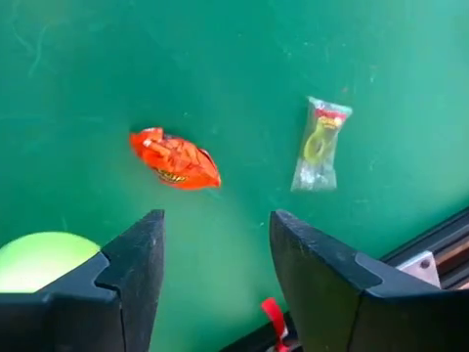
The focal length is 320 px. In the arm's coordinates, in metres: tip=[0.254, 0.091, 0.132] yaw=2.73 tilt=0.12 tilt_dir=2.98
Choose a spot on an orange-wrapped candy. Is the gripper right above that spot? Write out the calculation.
Orange-wrapped candy: at (175, 159)
Spot straight below the gripper: (189, 142)
Error right in the picture ≈ -0.011 m
Error up in the picture ≈ -0.010 m
Picture right, in the arm's axes = (cos(yaw), sin(yaw)) = (cos(2.73), sin(2.73)) = (-0.916, 0.400)
Picture up, in the arm's axes = (-sin(yaw), cos(yaw)) = (-0.400, -0.916)
Move = error right × picture right + error up × picture up = -0.011 × (-0.916, 0.400) + (-0.010) × (-0.400, -0.916) = (0.014, 0.005) m
Target = tip + move = (0.254, 0.091) + (0.014, 0.005) = (0.268, 0.096) m
Length of the move = √(0.014² + 0.005²) = 0.015 m
Lined up (within 0.02 m)? 0.015 < 0.02, so yes
